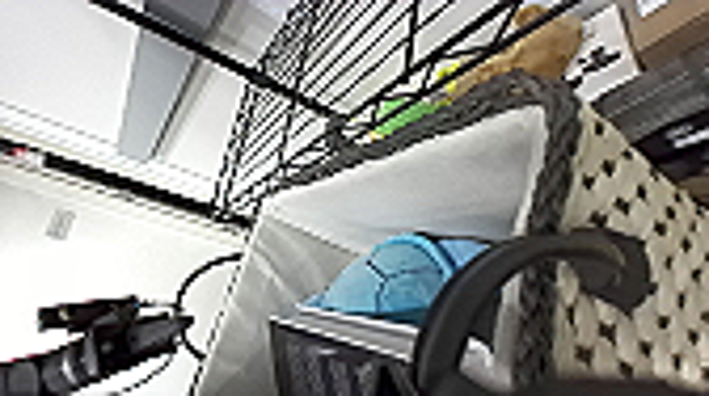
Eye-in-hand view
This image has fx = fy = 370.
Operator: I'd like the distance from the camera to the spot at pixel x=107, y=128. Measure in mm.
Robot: 1335
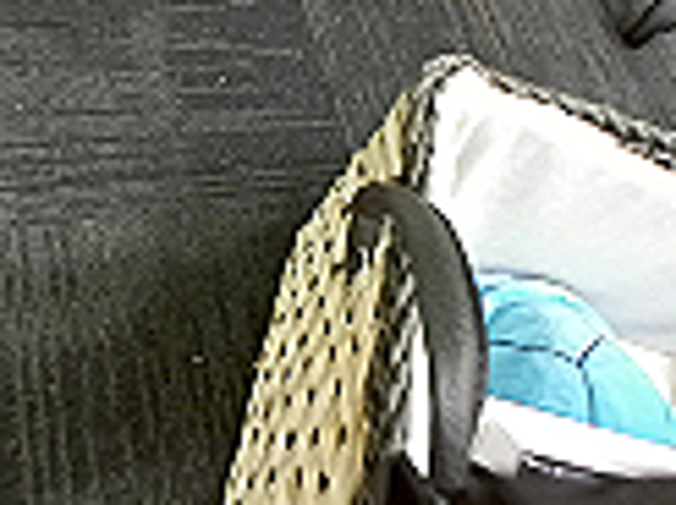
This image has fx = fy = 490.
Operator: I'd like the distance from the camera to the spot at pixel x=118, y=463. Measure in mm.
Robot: 260
